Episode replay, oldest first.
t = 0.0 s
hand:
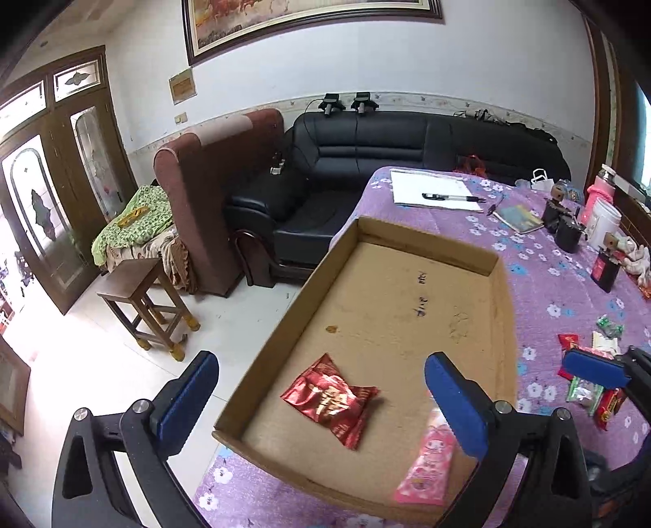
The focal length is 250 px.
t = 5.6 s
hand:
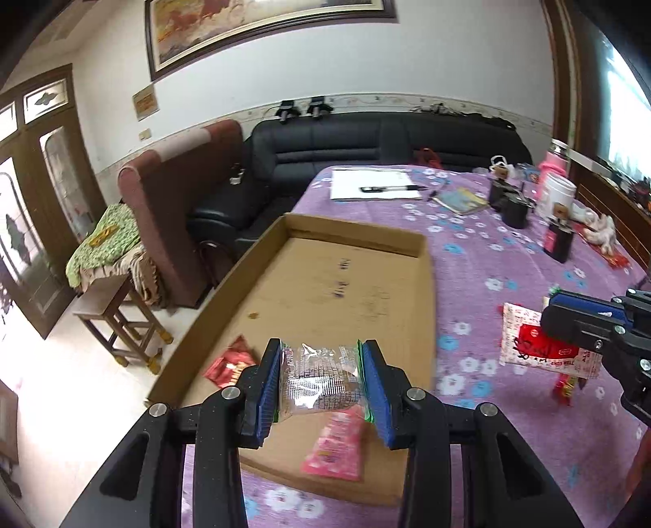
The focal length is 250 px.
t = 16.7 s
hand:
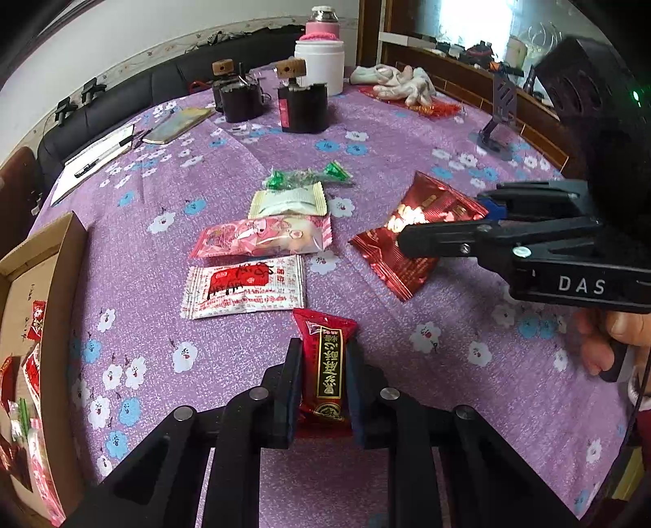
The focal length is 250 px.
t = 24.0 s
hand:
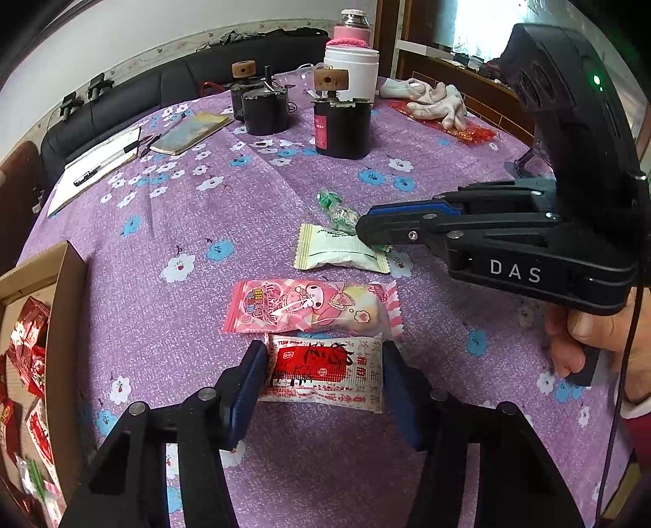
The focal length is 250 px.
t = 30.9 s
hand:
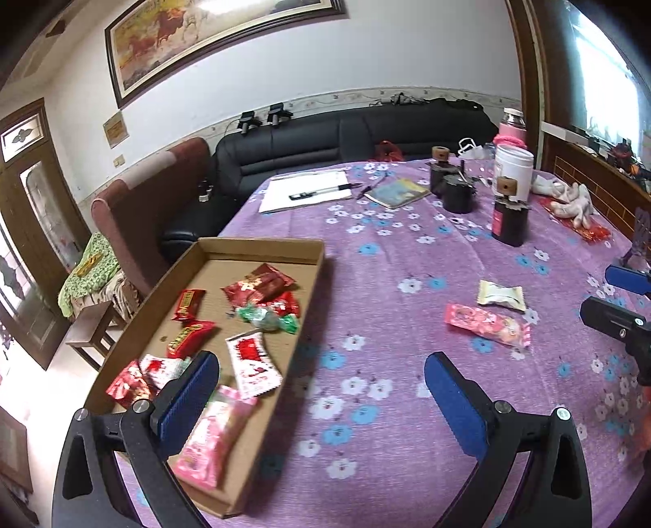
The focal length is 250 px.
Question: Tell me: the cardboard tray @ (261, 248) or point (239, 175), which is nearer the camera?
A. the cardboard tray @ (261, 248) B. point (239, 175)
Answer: A.

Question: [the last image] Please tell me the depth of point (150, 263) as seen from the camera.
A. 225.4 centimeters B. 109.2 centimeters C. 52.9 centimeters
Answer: B.

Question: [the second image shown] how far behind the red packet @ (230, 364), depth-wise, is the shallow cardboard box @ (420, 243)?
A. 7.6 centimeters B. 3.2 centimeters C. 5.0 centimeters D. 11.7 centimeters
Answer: D.

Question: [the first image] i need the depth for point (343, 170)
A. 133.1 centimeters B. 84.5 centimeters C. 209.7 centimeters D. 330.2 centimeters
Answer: A.

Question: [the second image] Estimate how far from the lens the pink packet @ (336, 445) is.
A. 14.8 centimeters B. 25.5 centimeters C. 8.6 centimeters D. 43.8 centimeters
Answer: A.

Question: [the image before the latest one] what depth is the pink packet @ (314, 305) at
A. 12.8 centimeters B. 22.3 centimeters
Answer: A.

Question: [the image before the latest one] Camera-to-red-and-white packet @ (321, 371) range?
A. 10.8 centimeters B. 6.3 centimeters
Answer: A.

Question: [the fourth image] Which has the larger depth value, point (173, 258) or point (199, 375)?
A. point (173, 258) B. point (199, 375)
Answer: A.

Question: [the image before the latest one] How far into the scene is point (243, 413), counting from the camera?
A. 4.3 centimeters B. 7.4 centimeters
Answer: B.

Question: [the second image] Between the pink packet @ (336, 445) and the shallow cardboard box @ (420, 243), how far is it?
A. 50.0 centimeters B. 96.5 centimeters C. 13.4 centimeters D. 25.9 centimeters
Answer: D.

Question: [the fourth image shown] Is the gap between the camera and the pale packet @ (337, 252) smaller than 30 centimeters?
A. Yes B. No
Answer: A.

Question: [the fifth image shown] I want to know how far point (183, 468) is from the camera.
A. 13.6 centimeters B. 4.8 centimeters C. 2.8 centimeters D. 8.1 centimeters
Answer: A.

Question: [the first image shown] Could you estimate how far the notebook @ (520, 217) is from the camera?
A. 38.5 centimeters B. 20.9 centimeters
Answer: A.

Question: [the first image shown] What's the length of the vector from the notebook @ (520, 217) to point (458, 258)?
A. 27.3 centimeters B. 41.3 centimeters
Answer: A.

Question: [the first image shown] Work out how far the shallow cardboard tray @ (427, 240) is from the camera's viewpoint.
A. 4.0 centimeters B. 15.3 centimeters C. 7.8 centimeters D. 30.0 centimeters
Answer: D.

